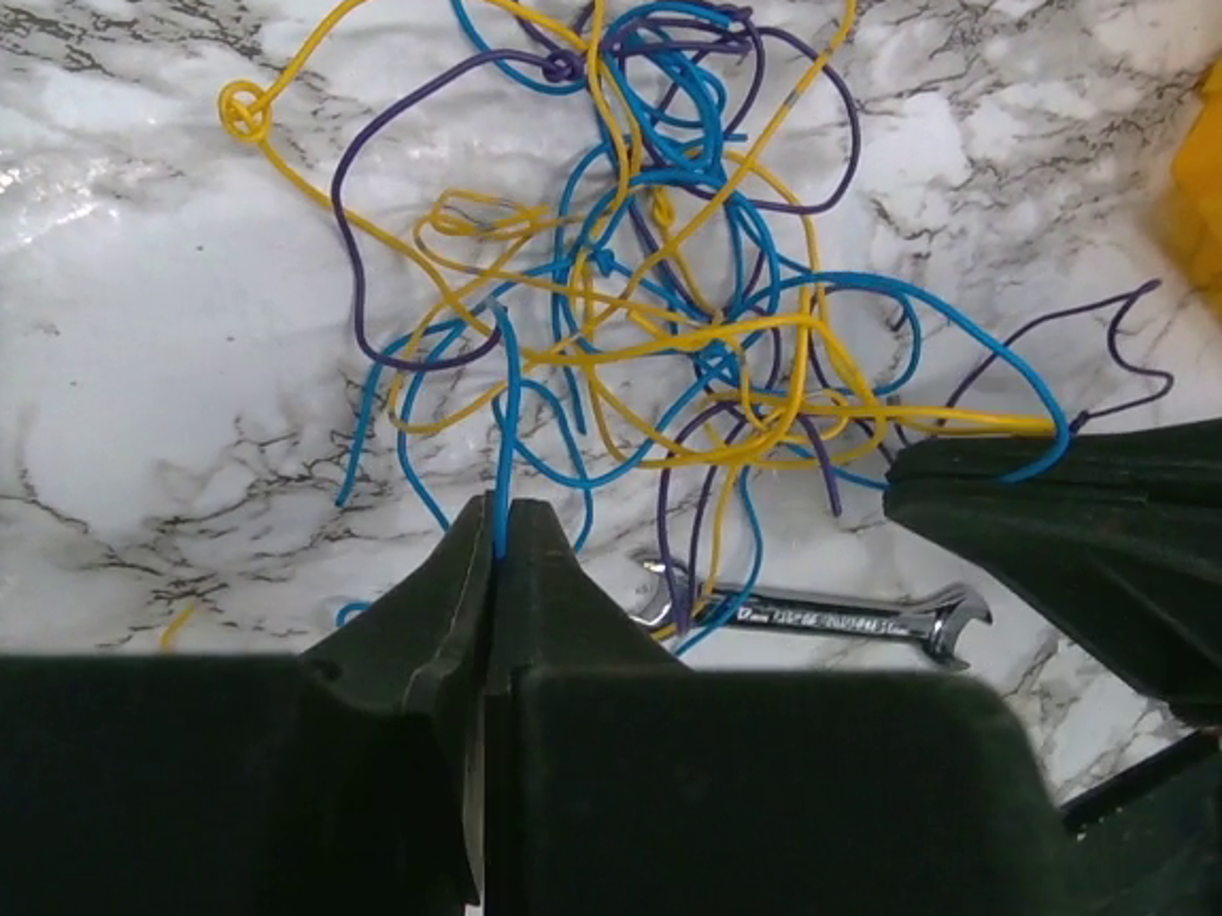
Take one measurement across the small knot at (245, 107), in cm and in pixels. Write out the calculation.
Actual size: about 1.2 cm
Endpoints: (245, 81), (245, 141)
Size in the image = 141 - 81 = 60 px
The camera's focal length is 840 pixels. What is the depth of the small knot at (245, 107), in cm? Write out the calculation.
Depth = focal length * actual size / size in the image = 840 * 1.2 / 60 = 16.8 cm
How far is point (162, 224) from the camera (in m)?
0.17
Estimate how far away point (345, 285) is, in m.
0.18
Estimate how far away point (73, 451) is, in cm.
16.5
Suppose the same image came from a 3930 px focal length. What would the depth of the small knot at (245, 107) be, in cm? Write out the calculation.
Depth = focal length * actual size / size in the image = 3930 * 1.2 / 60 = 78.6 cm
